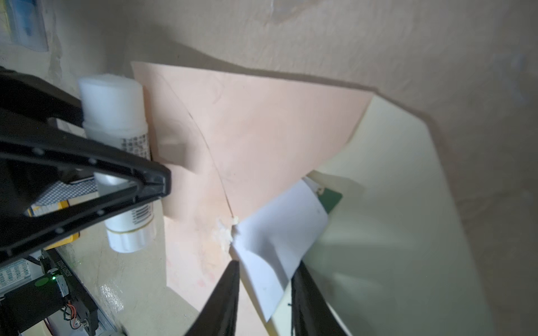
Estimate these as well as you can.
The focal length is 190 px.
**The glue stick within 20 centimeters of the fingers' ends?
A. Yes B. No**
A

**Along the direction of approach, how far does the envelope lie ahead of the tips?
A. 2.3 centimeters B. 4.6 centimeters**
A

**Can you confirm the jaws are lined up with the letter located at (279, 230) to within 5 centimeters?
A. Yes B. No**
A

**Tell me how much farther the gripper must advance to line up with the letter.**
0.7 centimeters

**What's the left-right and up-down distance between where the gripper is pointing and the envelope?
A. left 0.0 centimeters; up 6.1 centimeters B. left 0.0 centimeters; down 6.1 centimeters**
A

